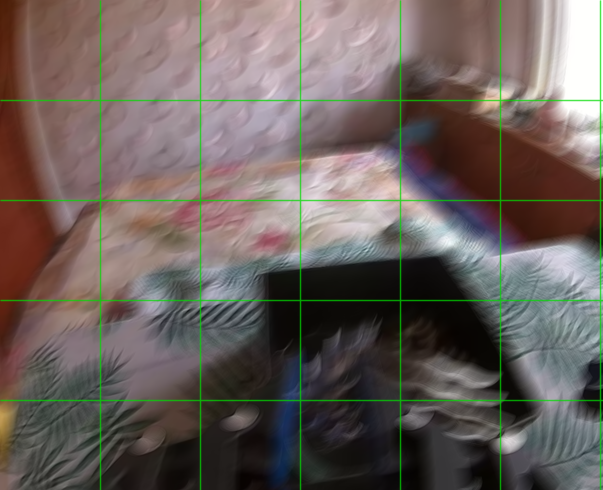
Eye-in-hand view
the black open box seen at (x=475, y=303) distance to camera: 16.1 cm
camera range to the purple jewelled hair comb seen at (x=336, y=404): 11.2 cm
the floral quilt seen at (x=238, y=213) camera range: 95.3 cm
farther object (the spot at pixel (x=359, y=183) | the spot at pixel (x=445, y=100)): The spot at pixel (x=445, y=100)
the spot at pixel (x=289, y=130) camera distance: 192.7 cm
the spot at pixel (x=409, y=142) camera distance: 165.6 cm
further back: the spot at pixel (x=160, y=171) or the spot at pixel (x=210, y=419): The spot at pixel (x=160, y=171)
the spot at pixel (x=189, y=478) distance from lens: 5.8 cm
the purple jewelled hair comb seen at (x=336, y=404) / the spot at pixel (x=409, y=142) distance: 178.6 cm
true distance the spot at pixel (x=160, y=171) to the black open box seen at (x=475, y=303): 200.4 cm
